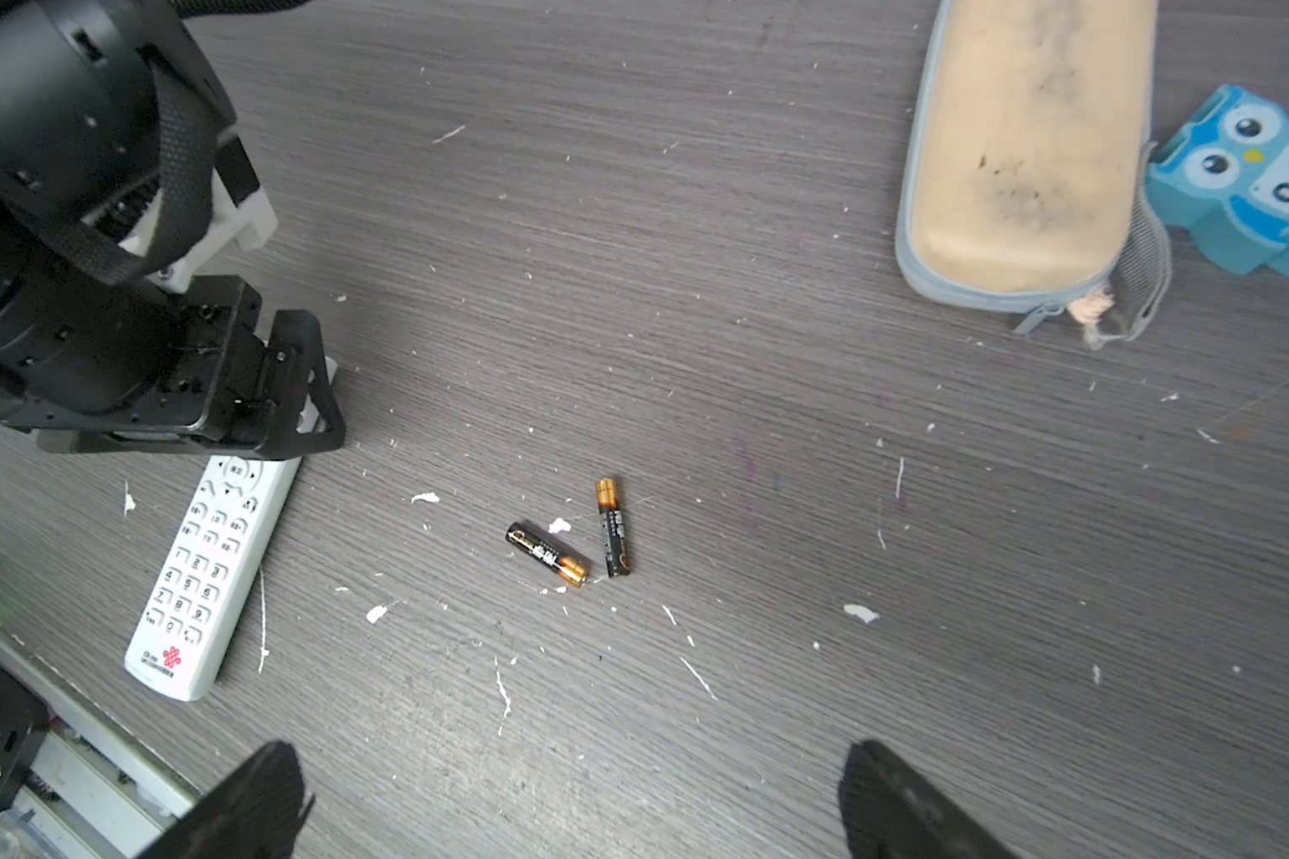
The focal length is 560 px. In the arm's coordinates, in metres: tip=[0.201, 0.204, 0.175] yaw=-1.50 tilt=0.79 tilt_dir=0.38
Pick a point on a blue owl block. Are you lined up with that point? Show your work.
Blue owl block: at (1233, 158)
Spot straight below the gripper: (683, 674)
Offset right in the image ≈ 0.230 m
Offset up in the image ≈ 0.184 m
Image right, in the arm's axes = (cos(yaw), sin(yaw)) = (cos(-1.50), sin(-1.50)) = (0.071, -0.997)
Image up, in the arm's axes = (-sin(yaw), cos(yaw)) = (0.997, 0.071)
Move = offset right * image right + offset up * image up = 0.230 * (0.071, -0.997) + 0.184 * (0.997, 0.071) = (0.200, -0.216) m
Goal = tip + move = (0.201, 0.204) + (0.200, -0.216) = (0.401, -0.012) m
Length of the move = sqrt(0.200^2 + (-0.216)^2) = 0.294 m
Lined up (within 0.02 m)? 0.294 >= 0.02, so no
